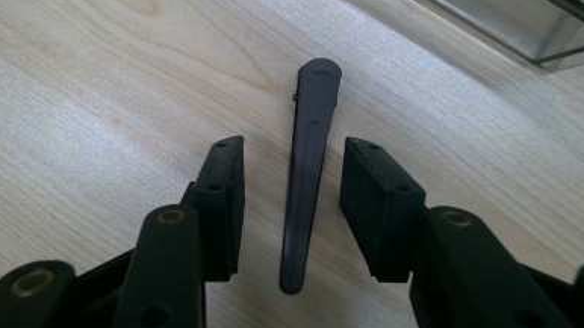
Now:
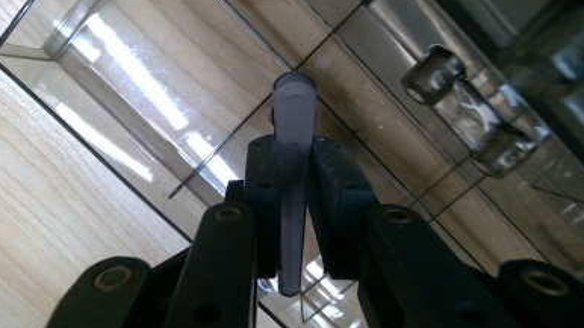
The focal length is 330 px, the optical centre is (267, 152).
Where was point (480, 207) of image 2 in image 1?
out of view
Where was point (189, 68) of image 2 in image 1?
out of view
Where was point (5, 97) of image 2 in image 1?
out of view
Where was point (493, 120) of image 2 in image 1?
out of view
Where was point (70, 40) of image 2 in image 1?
out of view
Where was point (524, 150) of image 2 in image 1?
out of view
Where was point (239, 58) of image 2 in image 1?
out of view
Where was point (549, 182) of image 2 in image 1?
out of view
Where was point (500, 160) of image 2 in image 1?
out of view
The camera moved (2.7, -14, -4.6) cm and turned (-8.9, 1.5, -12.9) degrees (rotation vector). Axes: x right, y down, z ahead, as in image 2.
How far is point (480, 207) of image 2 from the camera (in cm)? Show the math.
Same point in image 1: out of view, so can't triangulate
Estimated depth ≈ 13.7 cm
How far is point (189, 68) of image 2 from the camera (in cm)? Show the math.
Same point in image 1: out of view, so can't triangulate
Estimated depth ≈ 13.1 cm
